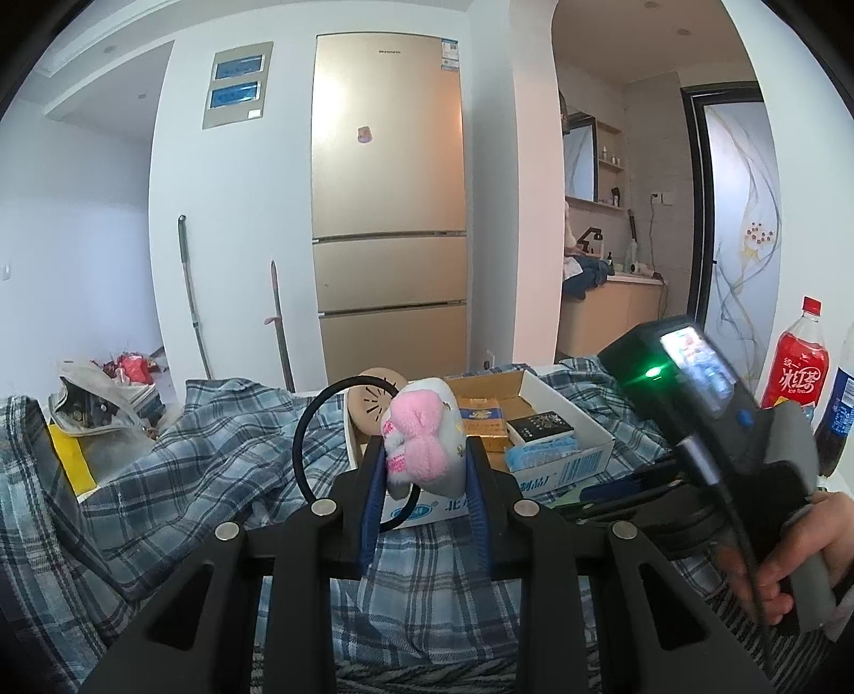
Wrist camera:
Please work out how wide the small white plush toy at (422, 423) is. 29 mm
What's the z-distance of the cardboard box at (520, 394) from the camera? 434 mm
